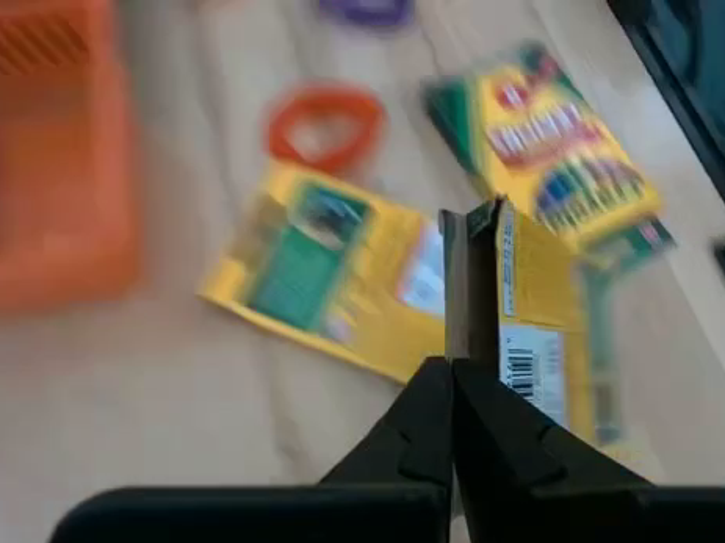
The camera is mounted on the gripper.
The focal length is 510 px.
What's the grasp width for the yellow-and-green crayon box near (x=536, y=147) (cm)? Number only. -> 10.0
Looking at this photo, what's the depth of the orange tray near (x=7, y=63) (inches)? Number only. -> 8.0
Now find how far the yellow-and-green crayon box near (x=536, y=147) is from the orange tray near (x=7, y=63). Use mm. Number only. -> 224
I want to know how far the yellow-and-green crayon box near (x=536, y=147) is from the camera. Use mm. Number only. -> 231
